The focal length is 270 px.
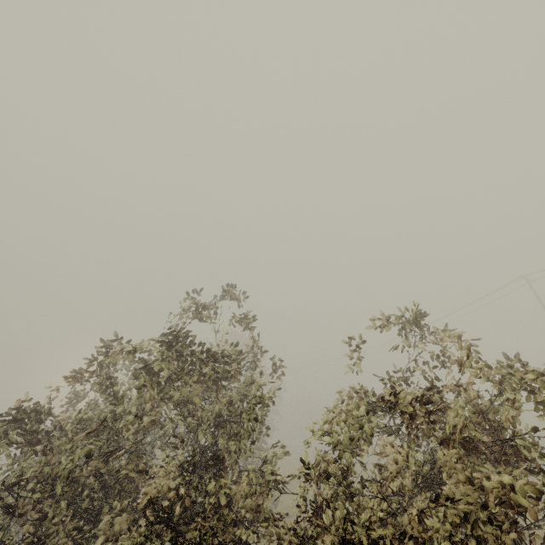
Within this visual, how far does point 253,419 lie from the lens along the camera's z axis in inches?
152

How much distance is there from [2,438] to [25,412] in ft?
1.46

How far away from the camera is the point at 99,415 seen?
573 centimetres

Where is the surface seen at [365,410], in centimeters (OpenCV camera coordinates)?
(91, 134, 265)

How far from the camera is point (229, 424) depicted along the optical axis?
497 cm

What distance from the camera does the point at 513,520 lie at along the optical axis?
233 cm

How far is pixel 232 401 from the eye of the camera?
17.9 ft

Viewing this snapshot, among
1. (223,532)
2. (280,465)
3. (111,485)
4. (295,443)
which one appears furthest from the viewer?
(295,443)

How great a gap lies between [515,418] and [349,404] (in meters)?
2.14

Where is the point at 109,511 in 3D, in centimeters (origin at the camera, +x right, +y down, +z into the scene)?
(-310, 454, 518)

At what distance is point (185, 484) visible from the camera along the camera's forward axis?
3.88 meters

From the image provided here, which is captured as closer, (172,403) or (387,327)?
(387,327)

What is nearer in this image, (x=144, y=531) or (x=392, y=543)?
(x=392, y=543)

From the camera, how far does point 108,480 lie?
197 inches

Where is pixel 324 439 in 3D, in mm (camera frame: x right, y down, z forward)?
(487, 1556, 2533)

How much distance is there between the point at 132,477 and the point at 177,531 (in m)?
1.08

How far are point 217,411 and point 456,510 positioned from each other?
3.61m

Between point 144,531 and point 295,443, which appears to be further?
point 295,443

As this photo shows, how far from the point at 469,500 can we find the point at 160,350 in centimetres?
447

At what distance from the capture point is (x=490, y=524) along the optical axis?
2.34m

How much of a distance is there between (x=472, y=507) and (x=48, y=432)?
22.0 ft

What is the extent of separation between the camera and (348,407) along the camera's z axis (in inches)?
169

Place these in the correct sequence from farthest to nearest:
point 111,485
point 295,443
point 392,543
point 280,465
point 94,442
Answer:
point 295,443 → point 280,465 → point 111,485 → point 94,442 → point 392,543
